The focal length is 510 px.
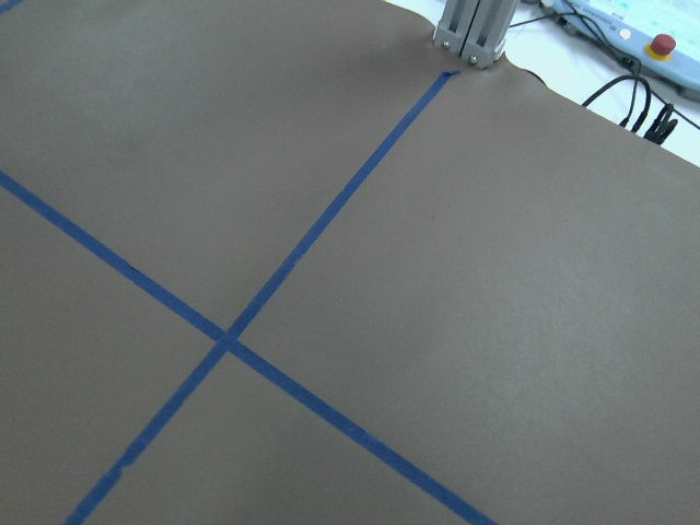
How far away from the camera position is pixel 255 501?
31.9 cm

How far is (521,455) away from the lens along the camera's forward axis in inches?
13.74

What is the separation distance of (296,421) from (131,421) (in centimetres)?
10.8

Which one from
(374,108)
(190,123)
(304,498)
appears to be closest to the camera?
(304,498)

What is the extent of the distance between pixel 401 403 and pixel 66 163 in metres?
0.335

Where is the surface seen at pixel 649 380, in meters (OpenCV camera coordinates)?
(0.227, 0.091, 0.385)

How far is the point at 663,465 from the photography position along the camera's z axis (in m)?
0.356

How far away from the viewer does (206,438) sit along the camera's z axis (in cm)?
33.3

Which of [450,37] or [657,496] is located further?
[450,37]

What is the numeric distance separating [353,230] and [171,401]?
190 millimetres

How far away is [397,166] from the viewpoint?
0.455m

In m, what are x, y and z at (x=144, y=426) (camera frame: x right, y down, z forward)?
(-0.136, 0.109, 0.333)

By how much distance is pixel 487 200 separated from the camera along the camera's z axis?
448mm

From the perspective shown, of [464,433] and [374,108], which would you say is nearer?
[464,433]

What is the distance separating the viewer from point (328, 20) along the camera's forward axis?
53.7 cm

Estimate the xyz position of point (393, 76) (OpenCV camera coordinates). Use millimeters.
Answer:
(42, -186, 509)

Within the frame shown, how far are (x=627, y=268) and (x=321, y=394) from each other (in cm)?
28.1

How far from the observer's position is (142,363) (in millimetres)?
352

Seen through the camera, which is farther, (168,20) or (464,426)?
(168,20)

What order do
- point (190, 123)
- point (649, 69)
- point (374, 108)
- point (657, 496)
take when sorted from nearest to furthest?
point (657, 496)
point (190, 123)
point (374, 108)
point (649, 69)

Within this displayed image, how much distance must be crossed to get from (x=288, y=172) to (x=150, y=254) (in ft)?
0.437

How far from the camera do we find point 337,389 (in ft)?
1.172

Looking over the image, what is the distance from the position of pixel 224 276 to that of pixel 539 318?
0.816 ft
